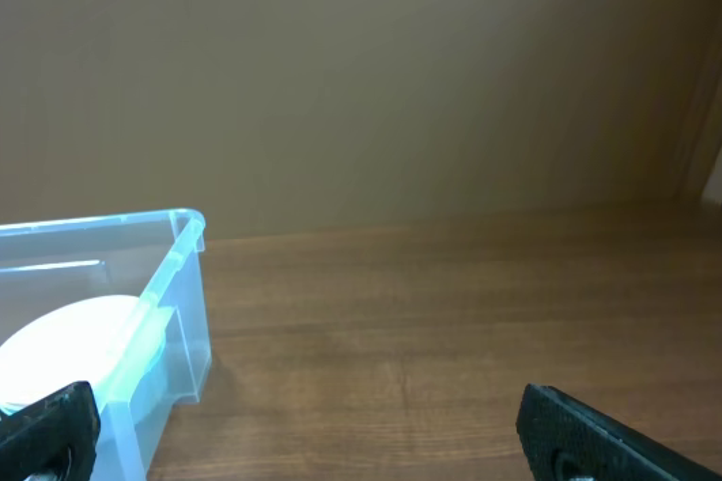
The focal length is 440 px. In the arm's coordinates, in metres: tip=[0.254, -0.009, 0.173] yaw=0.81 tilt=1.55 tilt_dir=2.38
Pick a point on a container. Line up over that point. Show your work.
Container: pixel (2, 273)
Where the gripper would land: below the picture
Error right in the picture ≈ -0.293 m
Error up in the picture ≈ 0.268 m
Picture right, in the arm's axes = (cos(yaw), sin(yaw)) = (cos(0.81), sin(0.81)) = (0.689, 0.724)
Picture up, in the arm's axes = (-sin(yaw), cos(yaw)) = (-0.724, 0.689)
Move = error right × picture right + error up × picture up = -0.293 × (0.689, 0.724) + 0.268 × (-0.724, 0.689) = (-0.396, -0.027) m
New position = tip + move = (0.254, -0.009) + (-0.396, -0.027) = (-0.142, -0.036) m
Length of the move = √((-0.396)² + (-0.027)²) = 0.397 m
Lined up before moving (within 0.02 m)? 0.397 ≥ 0.02, so no
